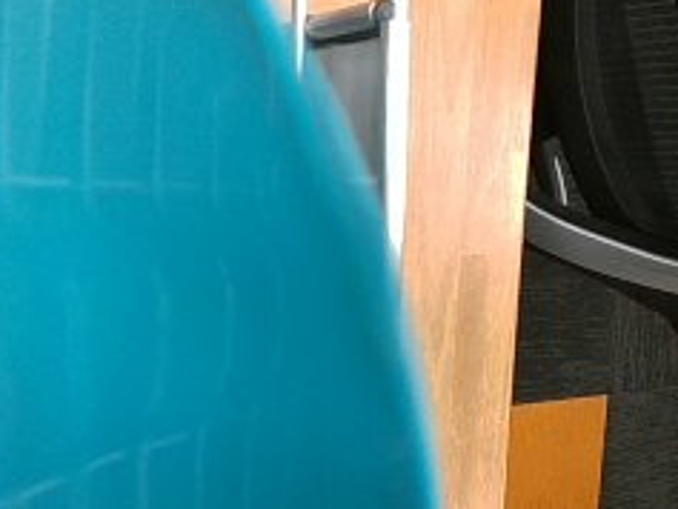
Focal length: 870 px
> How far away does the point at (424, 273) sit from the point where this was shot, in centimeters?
36.1
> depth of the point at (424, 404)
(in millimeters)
367
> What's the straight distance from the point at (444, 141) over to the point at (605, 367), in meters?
1.370
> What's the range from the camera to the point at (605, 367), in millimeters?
1628
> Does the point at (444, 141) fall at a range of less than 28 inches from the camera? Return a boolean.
True
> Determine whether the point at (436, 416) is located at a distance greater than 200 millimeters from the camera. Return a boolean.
True
